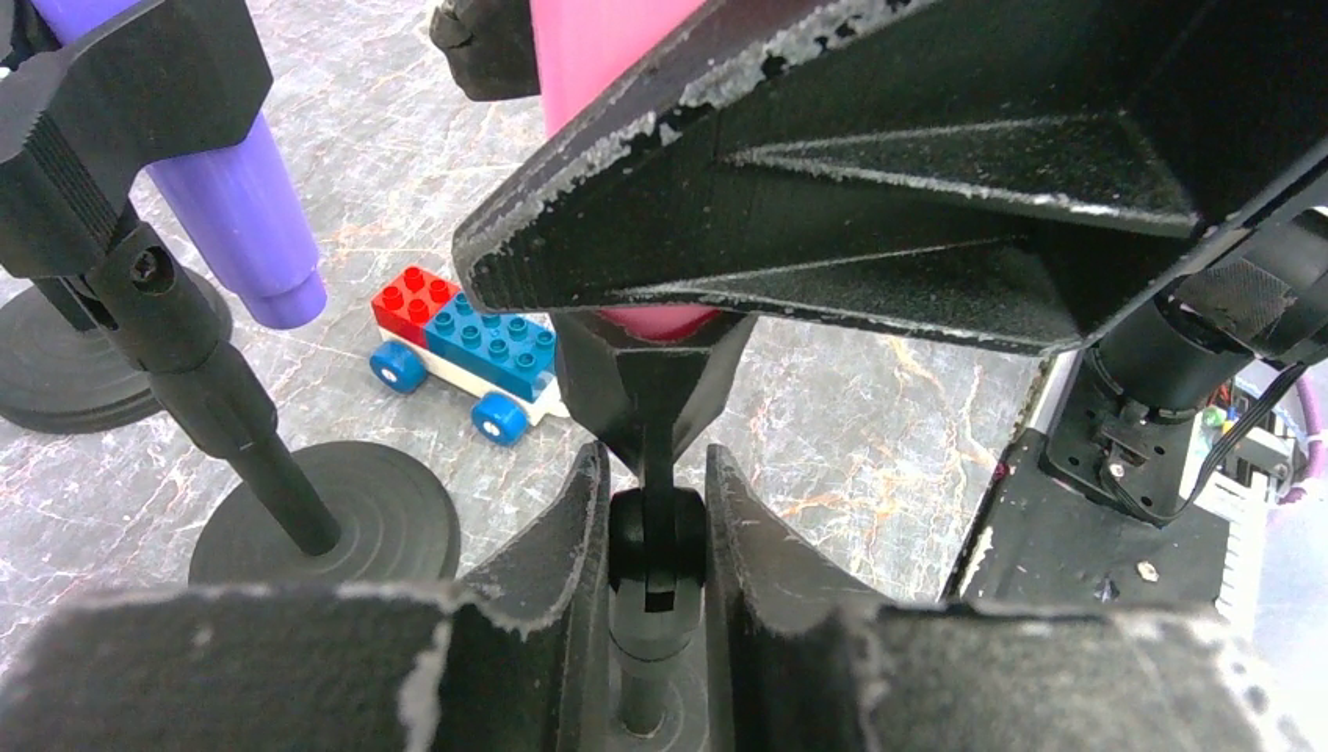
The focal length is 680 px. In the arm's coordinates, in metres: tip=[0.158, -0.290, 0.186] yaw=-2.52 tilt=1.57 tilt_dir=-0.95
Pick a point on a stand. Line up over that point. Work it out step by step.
Stand: pixel (71, 387)
Where the gripper would land: (627, 684)
Offset right in the picture ~ -0.274 m
Offset up in the picture ~ 0.124 m
Picture right, in the arm's axes = (cos(yaw), sin(yaw)) = (cos(-2.52), sin(-2.52)) = (-0.813, -0.582)
Picture up, in the arm's axes = (-sin(yaw), cos(yaw)) = (0.582, -0.813)
Move = offset right * picture right + offset up * picture up = -0.274 * (-0.813, -0.582) + 0.124 * (0.582, -0.813) = (0.295, 0.059) m
Goal = tip + move = (0.158, -0.290) + (0.295, 0.059) = (0.453, -0.231) m
Distance to move = sqrt(0.295**2 + 0.059**2) = 0.301 m
Lined up before moving (within 0.02 m)? 0.301 >= 0.02, so no
